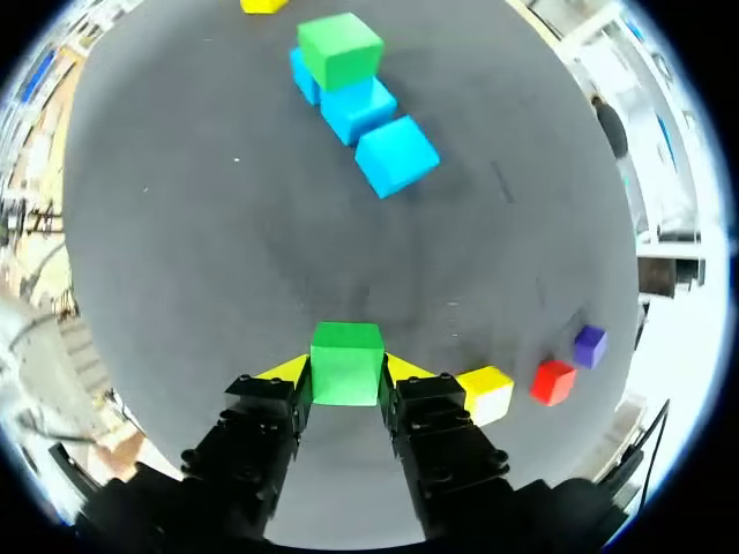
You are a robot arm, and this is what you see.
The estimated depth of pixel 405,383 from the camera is 7.8 cm.
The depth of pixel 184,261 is 12.9 cm.
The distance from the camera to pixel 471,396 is 12.6 cm.
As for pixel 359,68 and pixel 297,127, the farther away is pixel 297,127.
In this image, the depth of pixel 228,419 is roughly 6.2 cm.
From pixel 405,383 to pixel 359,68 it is 14.0 cm.
